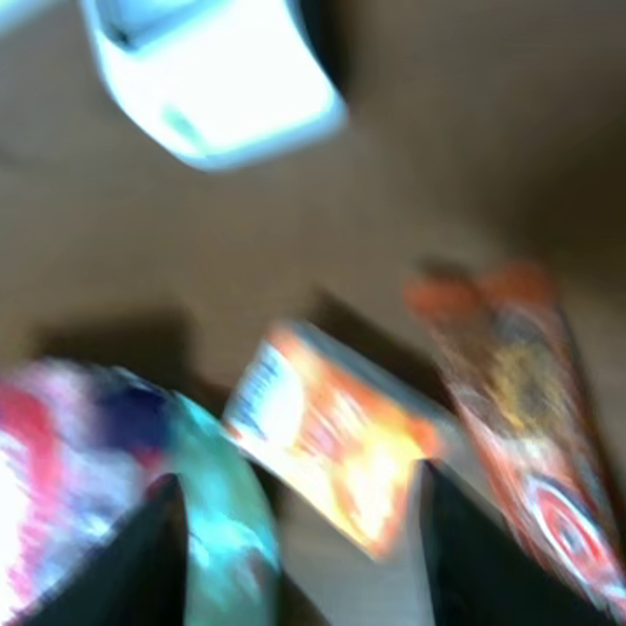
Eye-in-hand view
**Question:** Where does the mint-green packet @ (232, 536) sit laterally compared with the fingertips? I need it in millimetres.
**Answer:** Left by 21 mm

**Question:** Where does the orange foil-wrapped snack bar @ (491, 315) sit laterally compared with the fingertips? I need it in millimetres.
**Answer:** Right by 76 mm

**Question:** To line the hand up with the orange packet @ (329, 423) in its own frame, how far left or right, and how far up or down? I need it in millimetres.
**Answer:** Right by 15 mm / down by 51 mm

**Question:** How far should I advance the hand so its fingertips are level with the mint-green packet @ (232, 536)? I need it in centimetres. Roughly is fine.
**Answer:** 8 cm

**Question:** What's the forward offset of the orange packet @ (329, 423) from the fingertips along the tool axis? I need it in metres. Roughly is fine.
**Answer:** 0.10 m

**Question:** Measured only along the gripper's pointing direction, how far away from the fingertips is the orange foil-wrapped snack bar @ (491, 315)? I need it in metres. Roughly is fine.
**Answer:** 0.12 m

